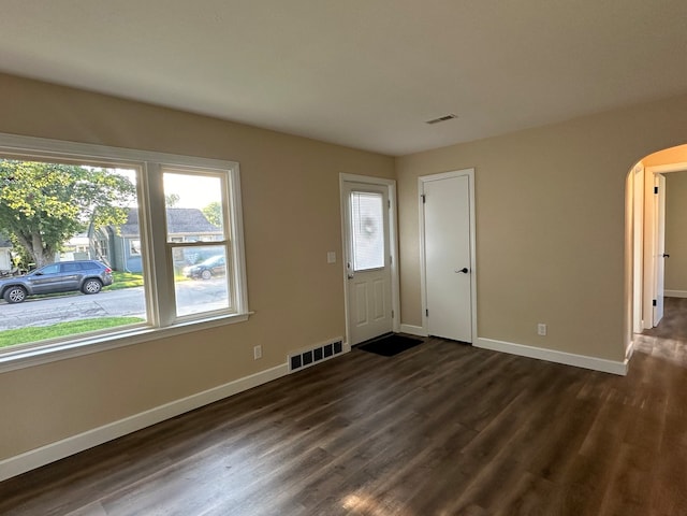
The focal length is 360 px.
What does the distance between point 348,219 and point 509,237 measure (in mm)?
1866

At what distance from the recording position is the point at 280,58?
2150 mm

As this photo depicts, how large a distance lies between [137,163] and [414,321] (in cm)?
379

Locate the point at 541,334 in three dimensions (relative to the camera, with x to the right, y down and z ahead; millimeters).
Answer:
(2136, 828, 3859)

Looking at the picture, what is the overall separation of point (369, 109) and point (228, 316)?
222cm

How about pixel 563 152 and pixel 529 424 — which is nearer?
pixel 529 424

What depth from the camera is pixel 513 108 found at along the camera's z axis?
3127 mm

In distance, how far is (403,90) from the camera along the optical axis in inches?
106

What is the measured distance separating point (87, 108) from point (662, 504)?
13.7 feet

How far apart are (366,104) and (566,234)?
7.87 ft

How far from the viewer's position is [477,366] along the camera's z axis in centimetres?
376

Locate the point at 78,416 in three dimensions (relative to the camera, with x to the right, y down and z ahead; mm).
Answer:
(-1834, 1098, 2480)

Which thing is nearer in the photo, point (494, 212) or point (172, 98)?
point (172, 98)

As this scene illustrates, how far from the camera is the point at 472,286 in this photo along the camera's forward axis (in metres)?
4.34

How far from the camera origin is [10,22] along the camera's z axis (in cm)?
170

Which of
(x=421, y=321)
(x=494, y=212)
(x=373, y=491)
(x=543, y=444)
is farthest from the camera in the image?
(x=421, y=321)

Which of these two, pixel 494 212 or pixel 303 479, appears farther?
pixel 494 212

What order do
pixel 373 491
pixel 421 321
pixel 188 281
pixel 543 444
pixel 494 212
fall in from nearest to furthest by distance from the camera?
pixel 373 491 < pixel 543 444 < pixel 188 281 < pixel 494 212 < pixel 421 321

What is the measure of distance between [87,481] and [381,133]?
3703 millimetres

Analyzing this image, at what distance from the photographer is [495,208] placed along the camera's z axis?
411 cm

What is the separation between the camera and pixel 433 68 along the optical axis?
2.35 metres

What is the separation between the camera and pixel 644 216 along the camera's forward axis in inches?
177

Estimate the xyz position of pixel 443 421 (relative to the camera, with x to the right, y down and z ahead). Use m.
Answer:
(0.75, 1.23, 2.69)
